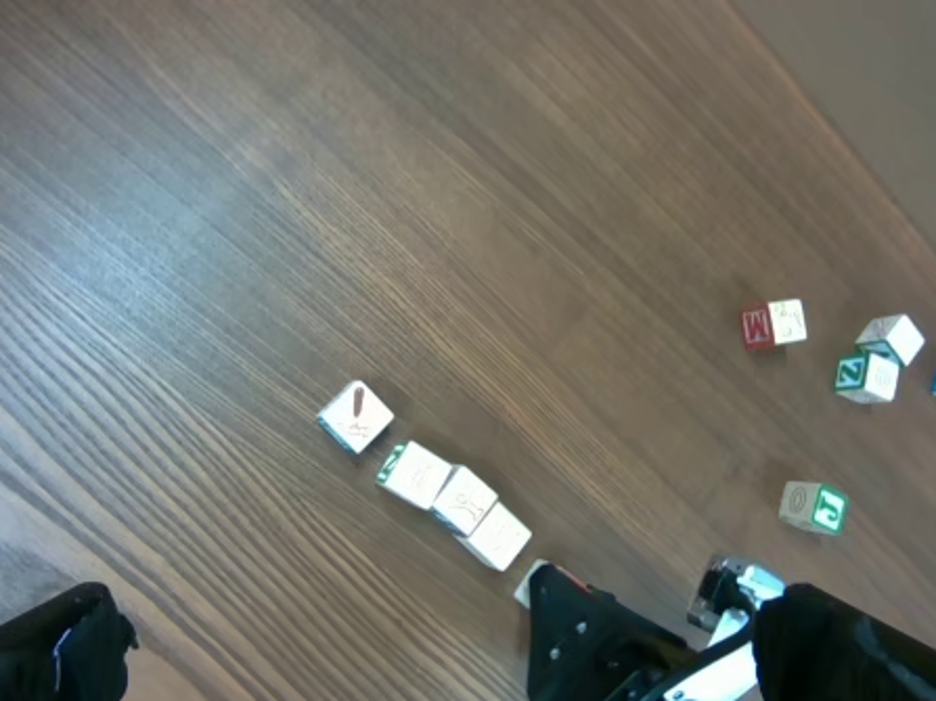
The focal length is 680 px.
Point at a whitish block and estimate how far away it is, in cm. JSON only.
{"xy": [357, 417], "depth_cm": 38.2}
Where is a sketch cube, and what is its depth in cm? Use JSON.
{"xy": [813, 509], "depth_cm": 48.2}
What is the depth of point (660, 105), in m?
0.50
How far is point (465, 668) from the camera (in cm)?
42.1
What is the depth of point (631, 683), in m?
0.31
